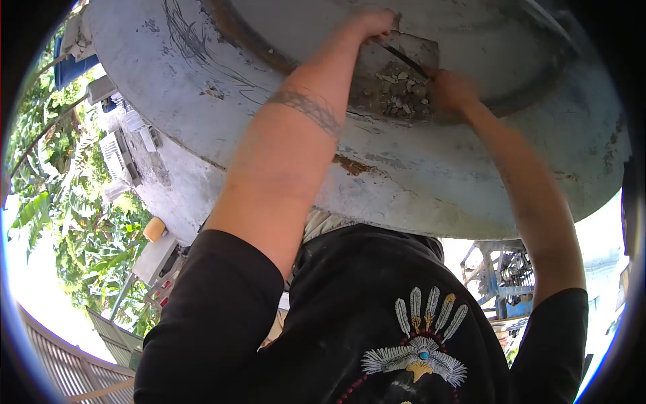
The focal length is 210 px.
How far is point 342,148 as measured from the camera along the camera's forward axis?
383mm

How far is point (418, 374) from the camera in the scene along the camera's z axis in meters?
0.104

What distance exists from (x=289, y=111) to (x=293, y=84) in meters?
0.033

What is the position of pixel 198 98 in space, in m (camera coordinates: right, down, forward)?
(-0.222, -0.201, 0.290)

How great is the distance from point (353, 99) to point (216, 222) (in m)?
0.606

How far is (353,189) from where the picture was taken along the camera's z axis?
0.300 metres

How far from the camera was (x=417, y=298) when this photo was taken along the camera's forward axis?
164 mm

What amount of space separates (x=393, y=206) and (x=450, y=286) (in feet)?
0.498

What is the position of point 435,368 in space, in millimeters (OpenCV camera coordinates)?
(87, 120, 104)

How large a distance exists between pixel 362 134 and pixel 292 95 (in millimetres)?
316

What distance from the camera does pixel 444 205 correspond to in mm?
287

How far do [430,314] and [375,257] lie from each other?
12.9 centimetres

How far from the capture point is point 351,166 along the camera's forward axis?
34.5 centimetres

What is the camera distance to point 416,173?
345 mm

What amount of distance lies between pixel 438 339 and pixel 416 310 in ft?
0.117

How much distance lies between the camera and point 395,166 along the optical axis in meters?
0.365

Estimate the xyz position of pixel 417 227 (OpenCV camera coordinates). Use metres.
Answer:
(0.135, 0.026, 0.268)

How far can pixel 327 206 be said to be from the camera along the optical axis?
0.273m
